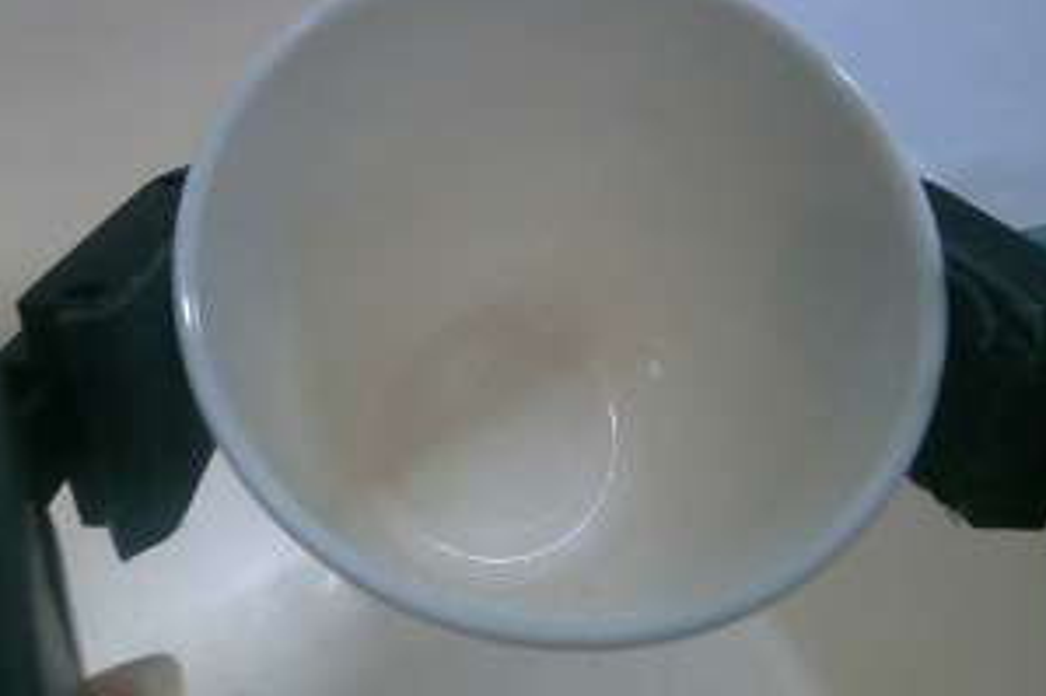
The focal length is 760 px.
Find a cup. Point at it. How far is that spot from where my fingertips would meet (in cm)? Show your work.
Where the fingertips would meet: at (516, 243), depth: about 10.8 cm
Cup: at (564, 292), depth: about 13.6 cm
Forward = object depth - fingertip depth = 13.6 - 10.8 = 2.8 cm
Right of the fingertips: about 1.0 cm
Down from the fingertips: about 0.7 cm
Distance = sqrt(forward^2 + right^2 + down^2) = sqrt(2.8^2 + 1.0^2 + 0.7^2) = 3.1 cm
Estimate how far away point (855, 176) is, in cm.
9.0
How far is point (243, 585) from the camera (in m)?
0.21
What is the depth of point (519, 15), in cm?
9.8
